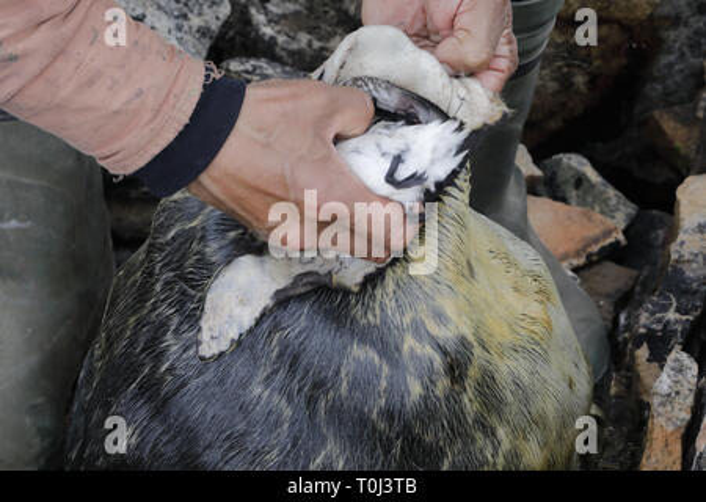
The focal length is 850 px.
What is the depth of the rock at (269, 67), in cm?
191.0
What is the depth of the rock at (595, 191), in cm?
326.6
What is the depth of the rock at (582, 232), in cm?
300.6
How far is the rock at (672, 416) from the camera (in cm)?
182.6
